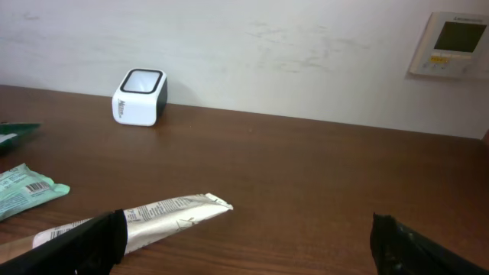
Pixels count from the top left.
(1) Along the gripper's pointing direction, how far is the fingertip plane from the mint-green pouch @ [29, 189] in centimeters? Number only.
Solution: 17.2
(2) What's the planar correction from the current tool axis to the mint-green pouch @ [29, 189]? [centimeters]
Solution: left by 26.2 / down by 11.3
